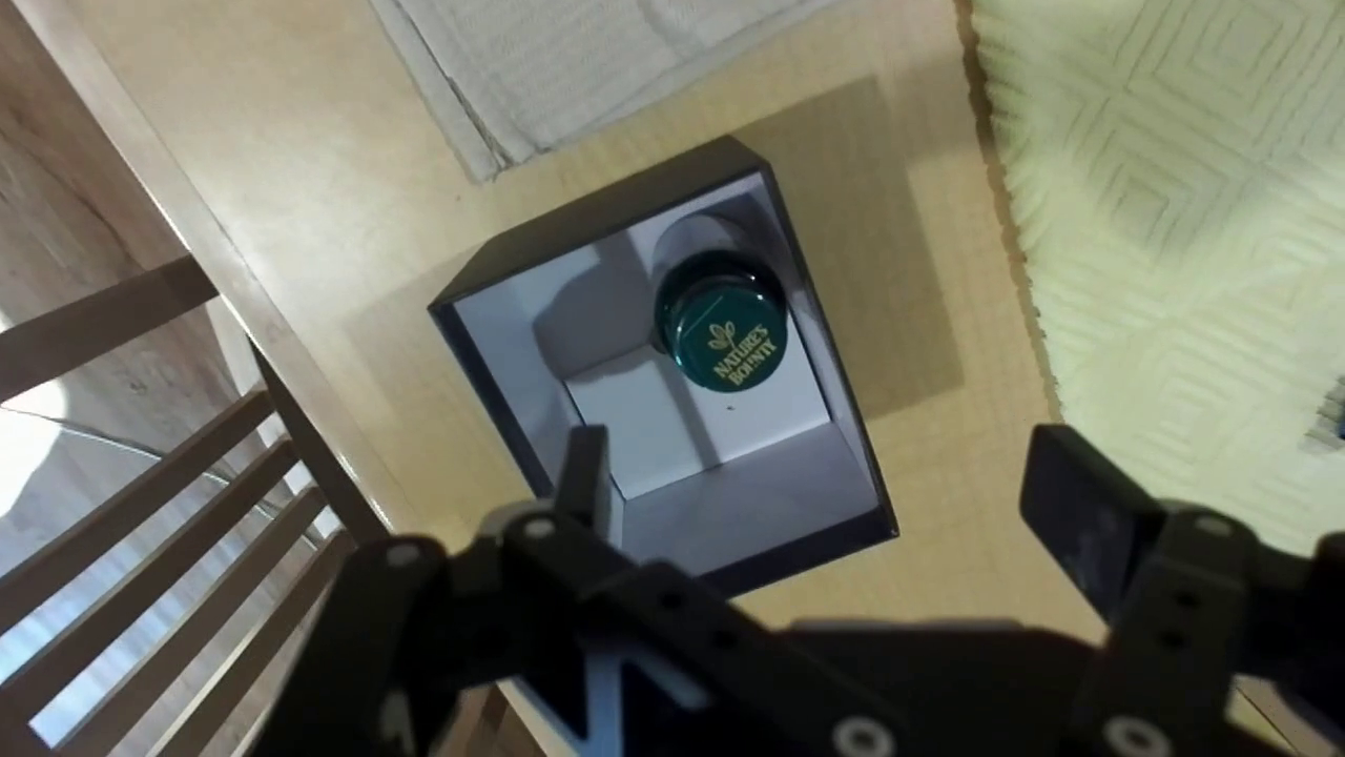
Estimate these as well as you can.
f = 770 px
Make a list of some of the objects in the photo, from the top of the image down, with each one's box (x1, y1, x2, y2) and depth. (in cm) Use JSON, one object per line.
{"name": "yellow textured placemat", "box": [973, 0, 1345, 551], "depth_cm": 34.6}
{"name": "white folded cloth", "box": [371, 0, 836, 181], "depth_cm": 32.4}
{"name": "open black box", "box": [429, 138, 897, 594], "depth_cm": 36.4}
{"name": "green bottle", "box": [655, 238, 788, 393], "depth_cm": 25.7}
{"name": "wooden chair", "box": [0, 257, 388, 757], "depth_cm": 42.4}

